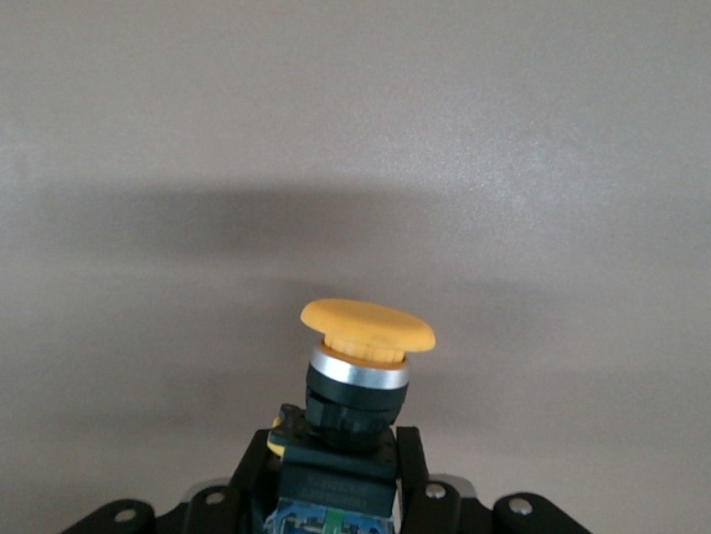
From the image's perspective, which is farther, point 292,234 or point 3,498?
point 3,498

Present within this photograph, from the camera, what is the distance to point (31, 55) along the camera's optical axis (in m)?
0.20

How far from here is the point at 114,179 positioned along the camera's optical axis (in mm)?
209

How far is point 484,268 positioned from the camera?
20.7 centimetres

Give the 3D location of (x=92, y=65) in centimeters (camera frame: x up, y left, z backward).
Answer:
(8.4, 10.9, -20.2)

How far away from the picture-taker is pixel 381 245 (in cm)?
20.7

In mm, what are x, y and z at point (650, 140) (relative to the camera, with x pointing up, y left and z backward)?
(52, -123, -196)

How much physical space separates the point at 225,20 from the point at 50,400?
187mm

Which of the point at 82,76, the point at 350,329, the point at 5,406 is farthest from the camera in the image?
the point at 5,406

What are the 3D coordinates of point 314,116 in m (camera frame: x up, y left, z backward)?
(0.062, 0.017, -0.201)

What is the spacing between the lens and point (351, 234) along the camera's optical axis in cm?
20.7

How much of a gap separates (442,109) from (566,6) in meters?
0.06

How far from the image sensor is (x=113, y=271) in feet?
0.70

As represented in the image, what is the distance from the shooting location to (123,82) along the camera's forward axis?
7.98 inches

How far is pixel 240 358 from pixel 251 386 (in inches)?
0.56

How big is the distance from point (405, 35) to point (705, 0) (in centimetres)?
11.9

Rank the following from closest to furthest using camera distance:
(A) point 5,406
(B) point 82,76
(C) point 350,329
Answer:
(C) point 350,329
(B) point 82,76
(A) point 5,406

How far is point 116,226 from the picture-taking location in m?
0.21

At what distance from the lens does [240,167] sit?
0.20m

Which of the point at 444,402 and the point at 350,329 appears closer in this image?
the point at 350,329

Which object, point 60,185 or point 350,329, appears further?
point 60,185

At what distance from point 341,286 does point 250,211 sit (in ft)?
0.17

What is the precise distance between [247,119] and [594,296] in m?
0.17
